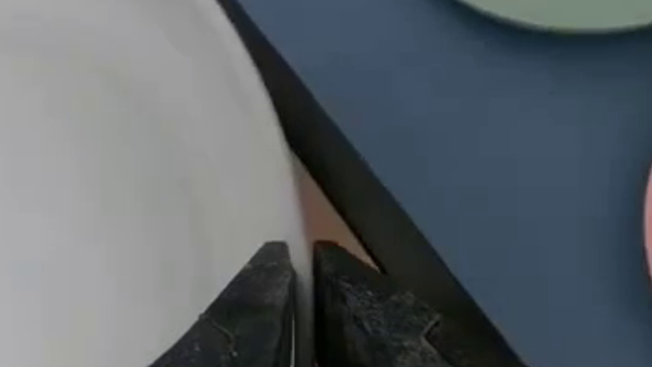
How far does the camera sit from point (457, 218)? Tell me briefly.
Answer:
Depth: 0.290 metres.
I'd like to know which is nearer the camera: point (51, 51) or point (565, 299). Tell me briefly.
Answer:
Point (51, 51).
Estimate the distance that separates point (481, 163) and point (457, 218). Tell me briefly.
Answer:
Close to 0.030 metres.
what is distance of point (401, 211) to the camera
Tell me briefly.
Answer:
Roughly 0.295 metres.
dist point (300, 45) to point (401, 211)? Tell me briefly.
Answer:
My estimate is 0.110 metres.
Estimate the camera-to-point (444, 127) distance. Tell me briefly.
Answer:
The depth is 0.306 metres.
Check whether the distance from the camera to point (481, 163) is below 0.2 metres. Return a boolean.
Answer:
False
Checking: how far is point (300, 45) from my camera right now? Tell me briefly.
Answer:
0.335 metres.
